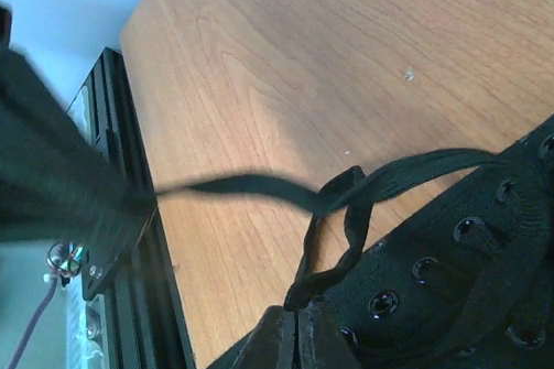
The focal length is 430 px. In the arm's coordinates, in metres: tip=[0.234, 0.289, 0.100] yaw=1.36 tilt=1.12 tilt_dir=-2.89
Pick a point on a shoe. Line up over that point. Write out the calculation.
Shoe: pixel (490, 317)
Where the gripper would land: (387, 342)
Gap right in the image: about 0.027 m
Gap up in the image: about 0.005 m
Image right, in the arm's axes = (cos(yaw), sin(yaw)) = (cos(1.36), sin(1.36)) = (0.209, 0.978)
Image up, in the arm's axes = (-sin(yaw), cos(yaw)) = (-0.978, 0.209)
Move = gap right * image right + gap up * image up = 0.027 * (0.209, 0.978) + 0.005 * (-0.978, 0.209) = (0.001, 0.027) m
Goal = tip + move = (0.234, 0.289) + (0.001, 0.027) = (0.235, 0.316) m
Length of the move = sqrt(0.001^2 + 0.027^2) = 0.027 m
Lined up before the move (within 0.02 m)? 0.027 >= 0.02, so no
